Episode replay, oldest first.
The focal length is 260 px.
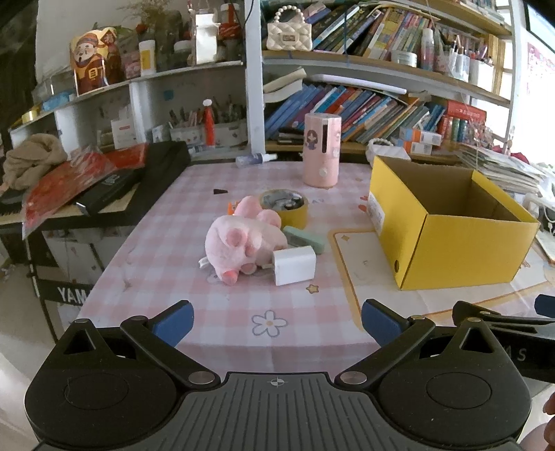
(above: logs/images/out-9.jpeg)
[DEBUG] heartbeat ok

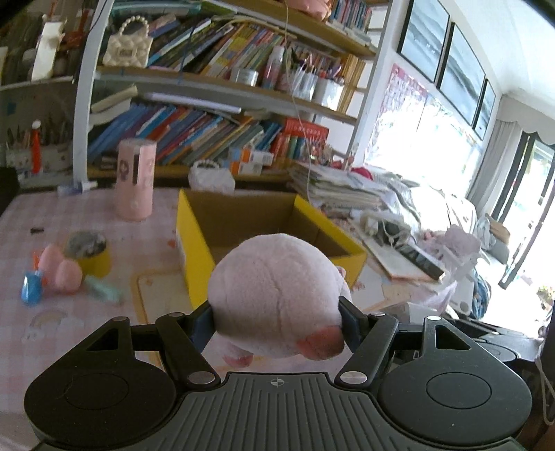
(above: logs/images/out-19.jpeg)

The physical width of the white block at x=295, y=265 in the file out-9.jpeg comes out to 5.3 cm.
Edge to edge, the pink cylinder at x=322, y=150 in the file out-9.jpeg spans 8.3 cm.
